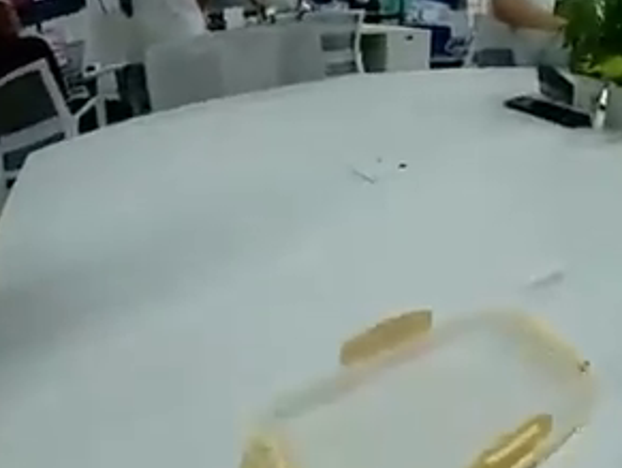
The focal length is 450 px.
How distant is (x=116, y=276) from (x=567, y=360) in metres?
0.36

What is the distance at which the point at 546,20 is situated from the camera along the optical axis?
1.19m

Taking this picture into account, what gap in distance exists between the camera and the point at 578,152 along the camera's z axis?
58.6 centimetres

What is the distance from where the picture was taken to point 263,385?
0.838 feet

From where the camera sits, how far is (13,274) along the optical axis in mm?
401

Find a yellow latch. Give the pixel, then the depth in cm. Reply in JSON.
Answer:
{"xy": [505, 458], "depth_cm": 16.6}

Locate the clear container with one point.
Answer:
(420, 437)

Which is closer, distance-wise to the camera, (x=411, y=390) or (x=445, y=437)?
(x=445, y=437)

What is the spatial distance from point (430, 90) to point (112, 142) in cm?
66.0

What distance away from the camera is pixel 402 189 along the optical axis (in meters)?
0.48

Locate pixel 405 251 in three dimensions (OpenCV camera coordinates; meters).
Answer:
(0.077, 0.014, 0.369)

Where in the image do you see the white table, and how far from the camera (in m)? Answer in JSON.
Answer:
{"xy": [195, 248], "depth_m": 0.402}

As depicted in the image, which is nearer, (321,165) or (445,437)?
(445,437)

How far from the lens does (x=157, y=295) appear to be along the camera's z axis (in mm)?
343

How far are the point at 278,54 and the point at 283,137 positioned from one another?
513 millimetres

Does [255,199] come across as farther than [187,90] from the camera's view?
No

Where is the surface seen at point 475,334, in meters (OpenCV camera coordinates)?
(0.106, 0.065, 0.275)

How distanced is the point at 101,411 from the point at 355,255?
22.9cm

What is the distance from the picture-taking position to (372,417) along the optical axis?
0.23m

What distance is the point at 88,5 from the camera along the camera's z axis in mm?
2580
